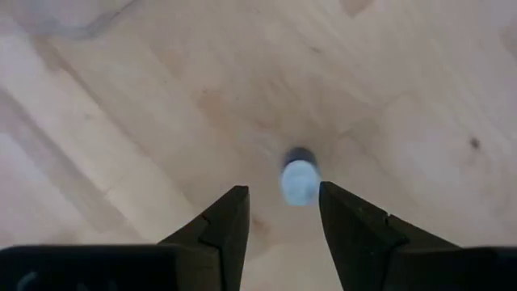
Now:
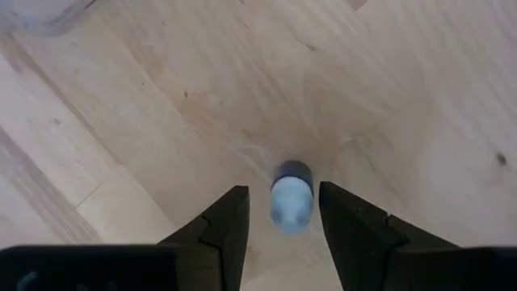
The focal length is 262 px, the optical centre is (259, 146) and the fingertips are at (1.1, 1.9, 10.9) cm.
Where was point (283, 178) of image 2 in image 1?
[293, 161]
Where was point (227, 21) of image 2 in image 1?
[242, 27]
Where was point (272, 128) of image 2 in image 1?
[282, 120]
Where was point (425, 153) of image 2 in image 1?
[412, 140]
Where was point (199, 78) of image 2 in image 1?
[216, 76]
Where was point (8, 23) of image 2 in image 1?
[45, 31]
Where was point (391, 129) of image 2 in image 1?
[383, 119]
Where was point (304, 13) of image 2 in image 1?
[309, 20]
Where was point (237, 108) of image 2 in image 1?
[251, 102]
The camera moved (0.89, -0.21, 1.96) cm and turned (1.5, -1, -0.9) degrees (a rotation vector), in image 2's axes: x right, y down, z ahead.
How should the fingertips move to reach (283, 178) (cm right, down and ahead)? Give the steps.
Same point in image 1: (293, 161)
Lens distortion: small
With the camera's turn undone = (293, 161) rotated by (-1.5, 1, 0.9) degrees = (297, 169)
Disparity in x = 297 − 283 = 14 px
Pixels from centre = 297 − 259 = 38 px
Depth = (focal length × move right − pixels from centre × move ahead) / disparity = (262 × 0.89 − 38 × 1.96) / 14 = (233.18 − 74.48) / 14 = 158.7 / 14 = 11.3 cm
Right of the camera = (x − centre x) × depth / focal length = (283 − 259) × 11.3 / 262 = 1.0 cm
Down from the camera = (y − centre y) × depth / focal length = (178 − 146) × 11.3 / 262 = 1.4 cm
Offset = (right, down, depth) − fingertips = (1.0, 1.4, 11.3) − (1.1, 1.9, 10.9) = (-0.1, -0.5, 0.4) cm
Is that point where the fingertips would close? maybe
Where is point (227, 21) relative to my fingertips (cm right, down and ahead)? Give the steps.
Same point in image 1: (242, 27)
Lens distortion: small
With the camera's turn undone = (242, 27) rotated by (-1.5, 1, 0.9) degrees = (249, 35)
Disparity in x = 249 − 227 = 22 px
Pixels from centre = 249 − 259 = -10 px
Depth = (focal length × move right − pixels from centre × move ahead) / disparity = (262 × 0.89 − (-10) × 1.96) / 22 = (233.18 − (-19.6)) / 22 = 252.78 / 22 = 11.5 cm
Right of the camera = (x − centre x) × depth / focal length = (227 − 259) × 11.5 / 262 = -1.4 cm
Down from the camera = (y − centre y) × depth / focal length = (21 − 146) × 11.5 / 262 = -5.5 cm
Offset = (right, down, depth) − fingertips = (-1.4, -5.5, 11.5) − (1.1, 1.9, 10.9) = (-2.5, -7.4, 0.6) cm
Is that point where the fingertips would close? no
